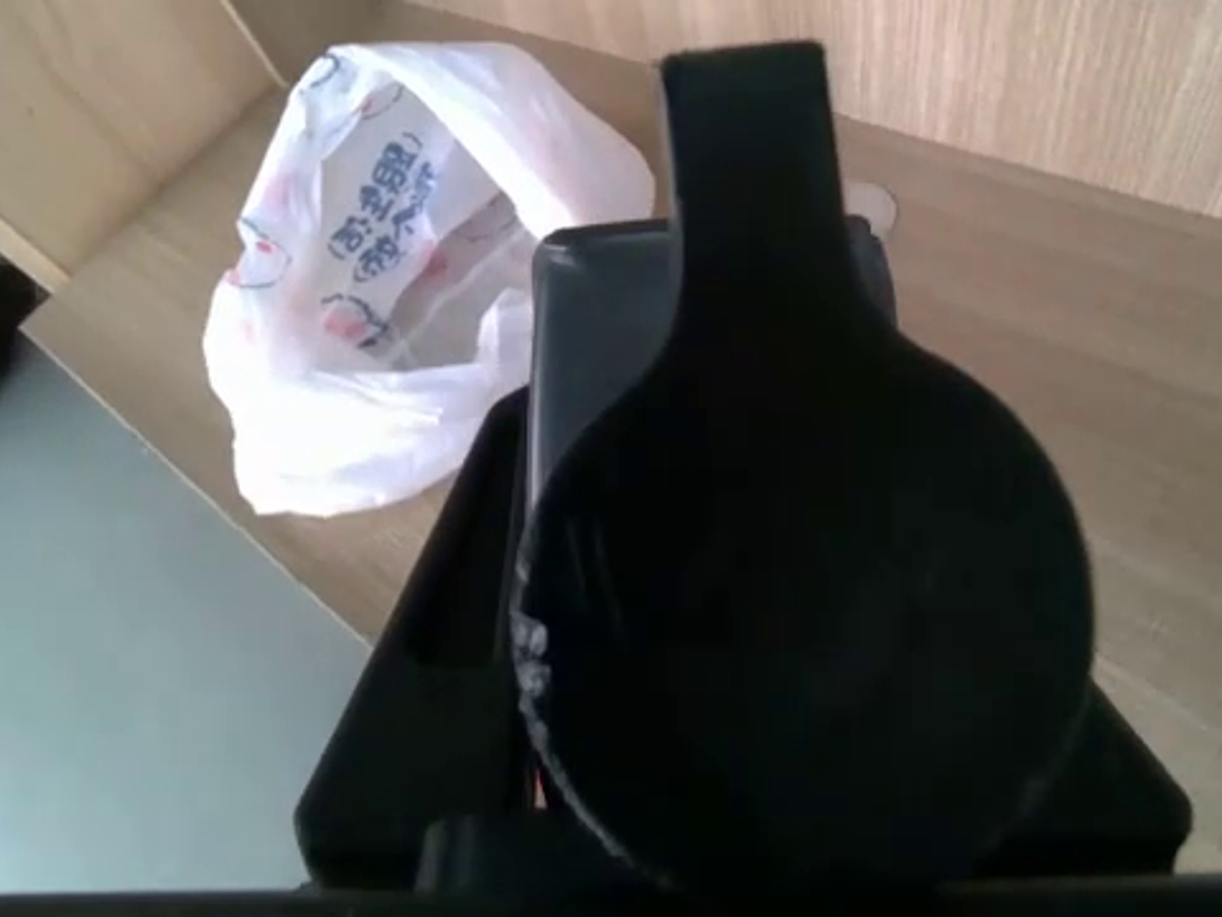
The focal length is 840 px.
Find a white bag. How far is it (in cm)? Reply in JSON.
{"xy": [406, 245], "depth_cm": 60.7}
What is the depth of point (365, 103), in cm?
55.7
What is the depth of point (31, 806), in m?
1.342
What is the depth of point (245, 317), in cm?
54.0
